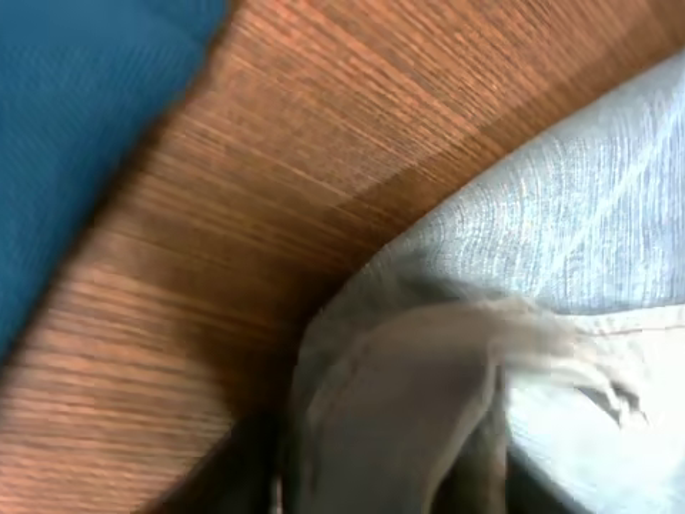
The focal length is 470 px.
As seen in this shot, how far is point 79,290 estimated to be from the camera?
94mm

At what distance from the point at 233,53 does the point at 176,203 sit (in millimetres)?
34

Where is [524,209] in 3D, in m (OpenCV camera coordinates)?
(0.053, -0.014, 0.133)

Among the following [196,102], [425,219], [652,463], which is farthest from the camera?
[652,463]

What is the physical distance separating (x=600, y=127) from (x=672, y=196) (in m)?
0.05

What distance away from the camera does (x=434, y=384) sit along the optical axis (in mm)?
99

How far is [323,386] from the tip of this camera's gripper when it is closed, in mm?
15

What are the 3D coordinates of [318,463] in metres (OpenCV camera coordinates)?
(-0.004, 0.040, 0.090)

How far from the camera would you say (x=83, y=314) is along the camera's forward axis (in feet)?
0.31

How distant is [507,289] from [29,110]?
0.12m

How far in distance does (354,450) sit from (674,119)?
161 mm

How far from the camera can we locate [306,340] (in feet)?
0.38

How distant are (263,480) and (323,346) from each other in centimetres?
3.8

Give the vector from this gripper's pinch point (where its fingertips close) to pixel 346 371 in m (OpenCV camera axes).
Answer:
(-0.004, -0.007, 0.013)

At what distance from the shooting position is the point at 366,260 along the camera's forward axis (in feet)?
0.40

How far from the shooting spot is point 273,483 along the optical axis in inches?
3.51

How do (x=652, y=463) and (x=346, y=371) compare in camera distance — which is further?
(x=652, y=463)

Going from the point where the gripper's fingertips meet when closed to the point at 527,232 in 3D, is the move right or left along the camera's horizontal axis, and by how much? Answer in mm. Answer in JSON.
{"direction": "right", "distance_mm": 50}

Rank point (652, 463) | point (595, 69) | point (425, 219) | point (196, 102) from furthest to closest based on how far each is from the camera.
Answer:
point (652, 463), point (595, 69), point (425, 219), point (196, 102)

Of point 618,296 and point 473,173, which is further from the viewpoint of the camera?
point 618,296

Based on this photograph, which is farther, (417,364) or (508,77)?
(508,77)

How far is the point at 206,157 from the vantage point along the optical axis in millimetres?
100

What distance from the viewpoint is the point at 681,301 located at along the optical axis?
0.18 metres

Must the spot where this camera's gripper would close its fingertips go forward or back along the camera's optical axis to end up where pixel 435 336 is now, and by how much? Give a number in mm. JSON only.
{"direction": "forward", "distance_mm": 23}

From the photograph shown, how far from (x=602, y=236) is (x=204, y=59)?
0.431ft

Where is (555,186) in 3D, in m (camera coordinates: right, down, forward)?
(0.065, -0.021, 0.137)

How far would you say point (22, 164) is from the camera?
3.11 inches
